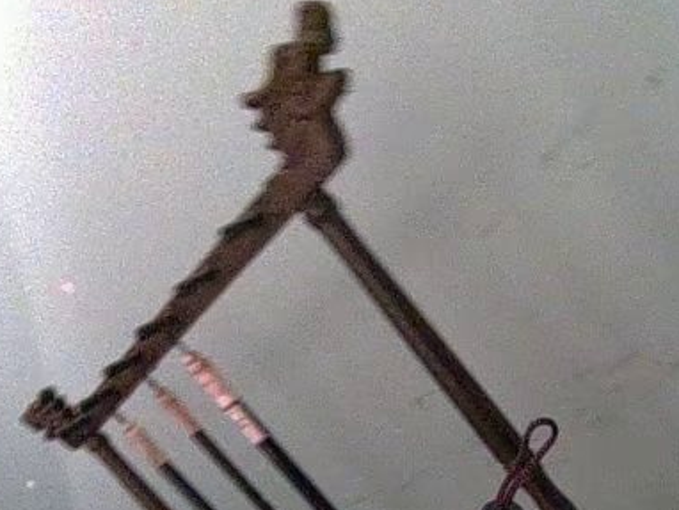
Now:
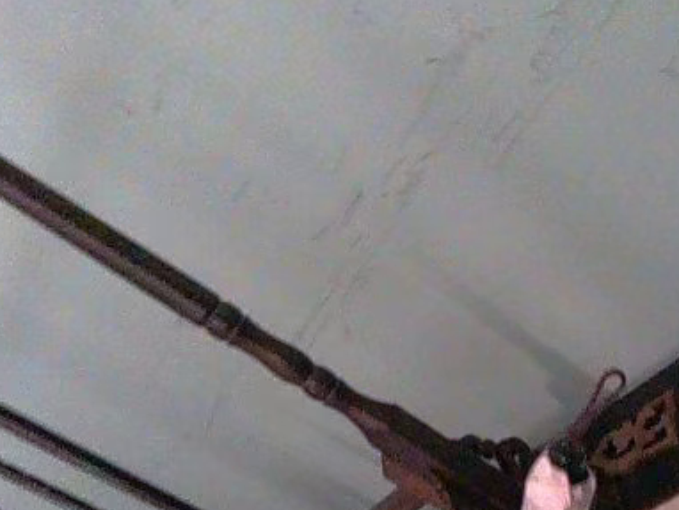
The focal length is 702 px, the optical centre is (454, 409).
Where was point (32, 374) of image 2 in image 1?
[268, 397]
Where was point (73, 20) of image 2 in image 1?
[449, 151]
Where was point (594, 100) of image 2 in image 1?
out of view
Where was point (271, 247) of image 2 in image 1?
[531, 369]
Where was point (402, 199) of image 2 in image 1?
[673, 371]
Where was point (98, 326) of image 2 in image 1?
[345, 379]
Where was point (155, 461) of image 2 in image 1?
[336, 501]
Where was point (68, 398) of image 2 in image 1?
[287, 426]
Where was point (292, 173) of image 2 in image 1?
[581, 319]
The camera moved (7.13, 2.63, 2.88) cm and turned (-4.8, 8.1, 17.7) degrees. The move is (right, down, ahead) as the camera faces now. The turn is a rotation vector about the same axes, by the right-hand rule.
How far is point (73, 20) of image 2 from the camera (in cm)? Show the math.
In image 1: (449, 151)
Lens distortion: small
Corrected for the turn = (449, 151) rotated by (4.8, -8.1, -17.7) degrees = (256, 107)
Parallax in x = 256 - 73 = 183 px
Pixels from centre = 256 - 454 = -198 px
Depth = (focal length * move right - pixels from centre * move ahead) / parallax = (702 * 7.13 - (-198) * 2.88) / 183 = (5005.26 - (-570.24)) / 183 = 5575.5 / 183 = 30.5 cm
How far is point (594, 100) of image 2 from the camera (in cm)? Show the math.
In image 1: out of view, so can't triangulate
Estimated depth ≈ 29.6 cm
